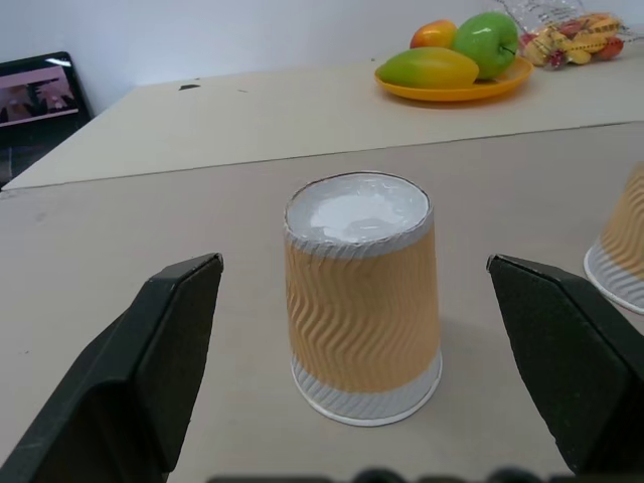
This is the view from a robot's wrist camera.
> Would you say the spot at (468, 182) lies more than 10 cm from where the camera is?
Yep
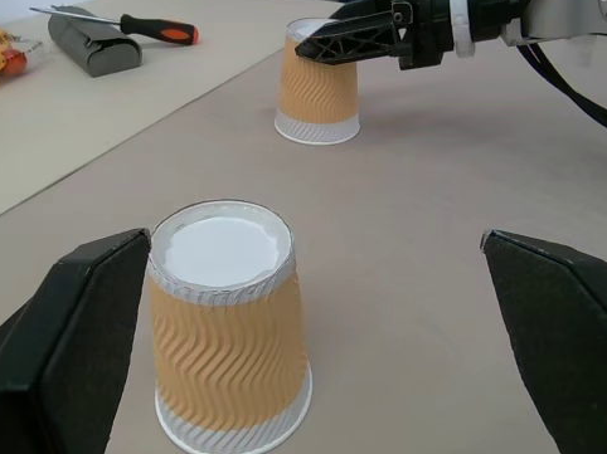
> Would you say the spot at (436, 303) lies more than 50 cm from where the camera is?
Nope
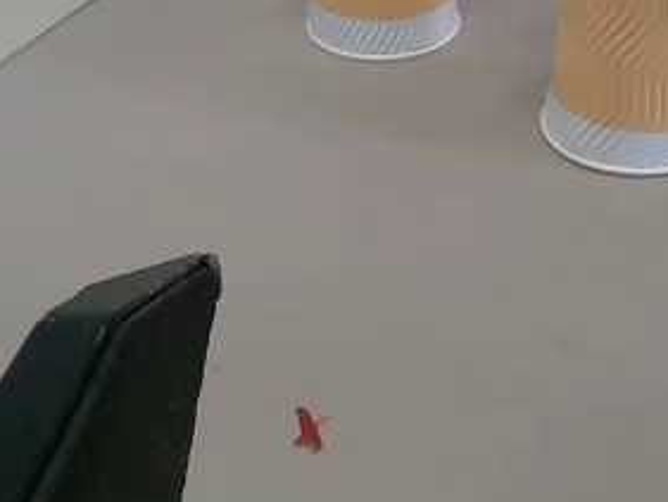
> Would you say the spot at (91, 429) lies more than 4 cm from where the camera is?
Yep
